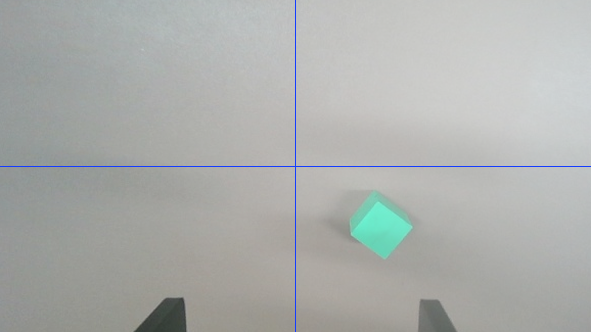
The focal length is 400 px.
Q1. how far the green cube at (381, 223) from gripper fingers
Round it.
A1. 0.14 m

